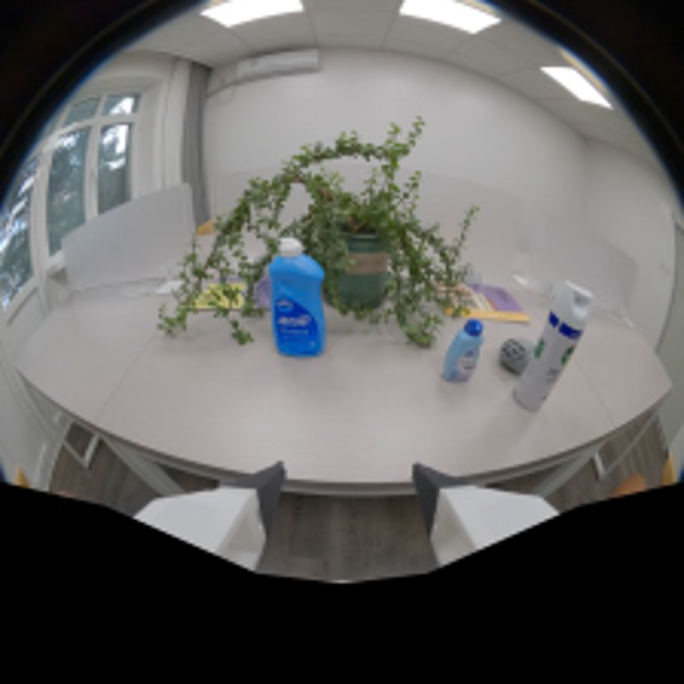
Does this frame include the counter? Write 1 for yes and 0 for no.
1

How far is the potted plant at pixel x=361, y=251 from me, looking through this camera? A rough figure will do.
479 mm

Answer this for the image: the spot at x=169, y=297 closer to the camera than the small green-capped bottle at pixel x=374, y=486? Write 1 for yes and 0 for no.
not found

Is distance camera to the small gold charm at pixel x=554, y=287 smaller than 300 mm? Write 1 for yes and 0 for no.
small gold charm not visible

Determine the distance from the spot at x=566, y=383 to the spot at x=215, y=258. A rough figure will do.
748 mm

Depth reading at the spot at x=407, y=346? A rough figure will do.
481 mm

